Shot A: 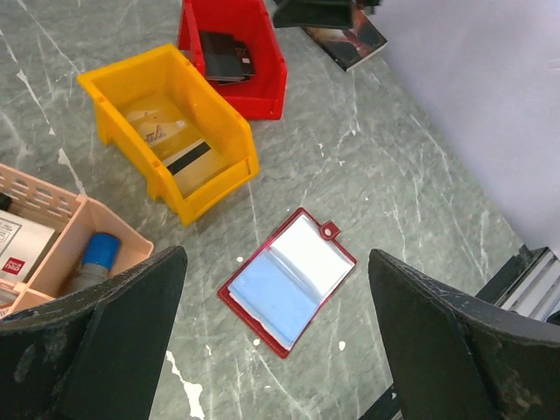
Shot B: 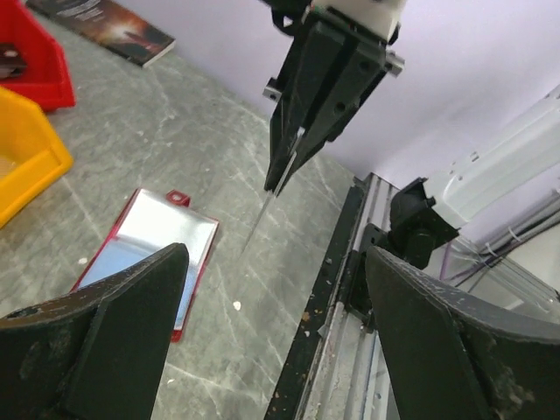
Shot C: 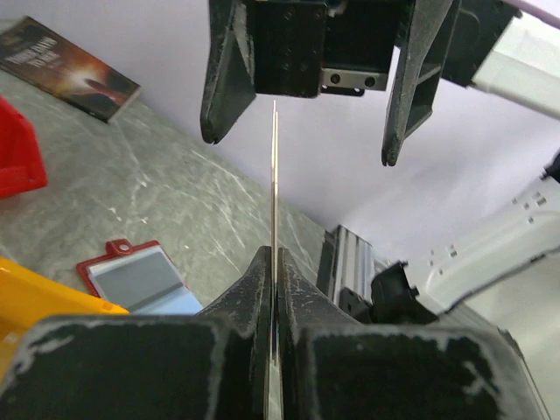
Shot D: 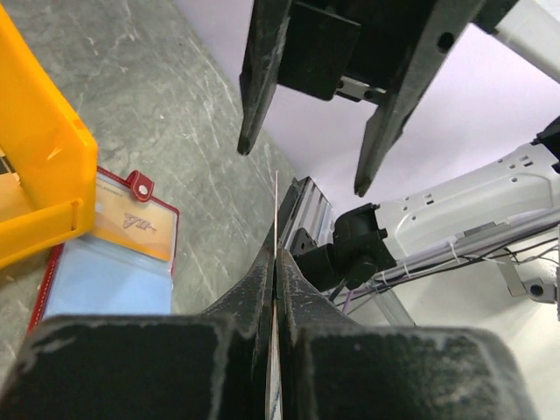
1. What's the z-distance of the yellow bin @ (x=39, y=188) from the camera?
0.238 meters
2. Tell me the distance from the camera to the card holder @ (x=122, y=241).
0.286 meters
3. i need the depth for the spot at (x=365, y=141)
0.183 meters
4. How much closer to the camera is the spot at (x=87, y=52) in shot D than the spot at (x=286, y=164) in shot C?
0.346 meters
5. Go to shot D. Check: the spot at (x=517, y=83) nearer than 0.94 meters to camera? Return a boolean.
True
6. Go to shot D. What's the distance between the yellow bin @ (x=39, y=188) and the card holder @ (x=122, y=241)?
0.073 meters
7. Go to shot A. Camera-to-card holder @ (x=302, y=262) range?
0.417 meters
